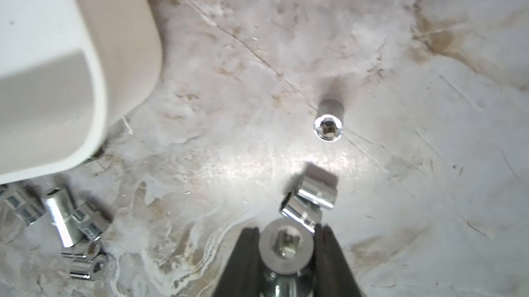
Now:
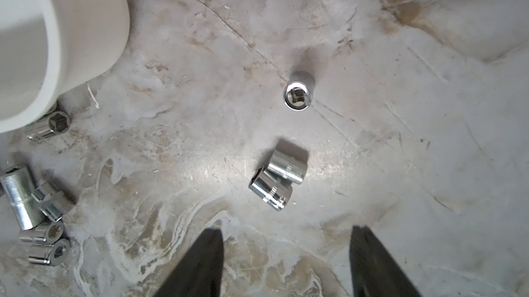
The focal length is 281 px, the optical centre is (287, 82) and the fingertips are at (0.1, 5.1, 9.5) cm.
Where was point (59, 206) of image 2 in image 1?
[97, 225]
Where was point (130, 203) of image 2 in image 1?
[163, 222]
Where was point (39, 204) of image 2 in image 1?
[79, 224]
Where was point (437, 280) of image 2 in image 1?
out of view
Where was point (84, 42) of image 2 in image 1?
[125, 84]
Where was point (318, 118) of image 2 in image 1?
[347, 145]
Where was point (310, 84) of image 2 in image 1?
[340, 112]
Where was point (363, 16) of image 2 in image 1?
[393, 45]
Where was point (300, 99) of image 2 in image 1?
[330, 129]
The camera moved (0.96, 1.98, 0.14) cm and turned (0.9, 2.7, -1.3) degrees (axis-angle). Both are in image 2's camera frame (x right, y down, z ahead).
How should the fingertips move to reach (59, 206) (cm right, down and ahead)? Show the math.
Match in image 1: (97, 225)
Lens distortion: small
Corrected for the turn = (97, 225) rotated by (-0.9, -2.7, 1.3) degrees = (72, 231)
Disparity in y = 231 − 206 = 25 px
Pixels from centre = 231 − 82 = 149 px
Depth = (focal length × move down − pixels from centre × move ahead) ÷ disparity = (281 × 1.98 − 149 × 0.14) ÷ 25 = (556.38 − 20.86) ÷ 25 = 535.52 ÷ 25 = 21.4 cm
Right of the camera ≈ -17.5 cm
Down from the camera ≈ 8.9 cm
Offset = (right, down, depth) − fingertips = (-17.5, 8.9, 21.4) − (0.1, 5.1, 9.5) = (-17.6, 3.8, 11.9) cm
Between the fingers? no
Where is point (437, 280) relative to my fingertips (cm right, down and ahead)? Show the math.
Match in image 1: out of view, so can't triangulate
Depth by eye ≈ 20.2 cm
Right of the camera ≈ 10.8 cm
Down from the camera ≈ 13.3 cm
Offset = (right, down, depth) − fingertips = (10.8, 13.3, 20.2) − (0.1, 5.1, 9.5) = (10.7, 8.2, 10.7) cm
Between the fingers? no
